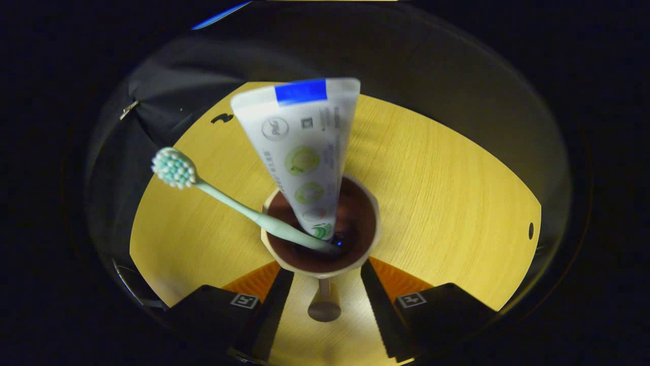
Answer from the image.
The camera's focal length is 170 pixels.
Of point [201, 256] and point [208, 126], which has the smaller depth?
=> Point [201, 256] is nearer.
distance from camera to the yellow wooden desktop at pixel [447, 203] in centimetres?
=> 20.4 cm or so.
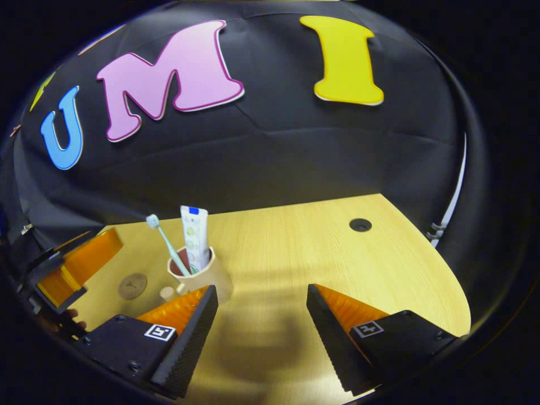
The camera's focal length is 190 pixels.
Of the small round brown coaster at pixel [133, 284] and the upright white toothpaste tube at pixel [194, 236], which has the smaller depth?
=> The upright white toothpaste tube is nearer.
distance from camera to the light wooden desktop at pixel [325, 259] in centimetres?
=> 32.1 cm or so.
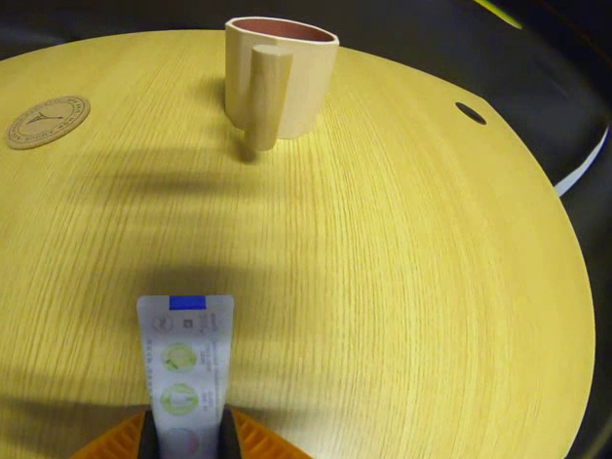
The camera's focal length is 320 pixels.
Of the cup at pixel [279, 77] and point [1, 118], which has the smaller depth?
=> The cup at pixel [279, 77] is nearer.
distance from camera to the toothpaste at pixel [184, 378] in centimetres?
=> 9.9 cm or so.
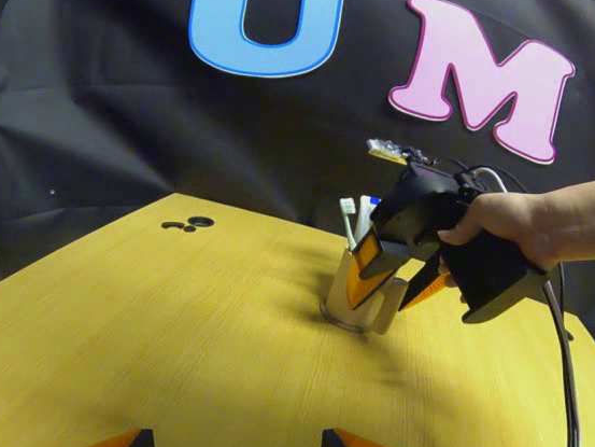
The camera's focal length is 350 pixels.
Of the desktop at pixel [200, 351] and the cup at pixel [341, 292], which has the smaller depth?
=> The desktop is nearer.
distance from camera to point [203, 291] in centimetres?
=> 44.3 cm or so.
